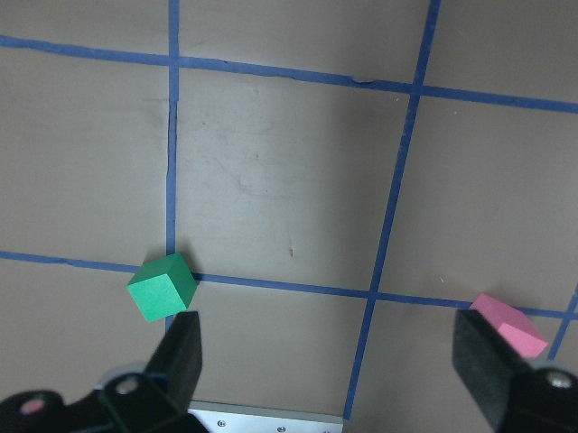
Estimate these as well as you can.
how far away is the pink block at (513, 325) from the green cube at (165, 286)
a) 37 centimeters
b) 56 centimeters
a) 37 centimeters
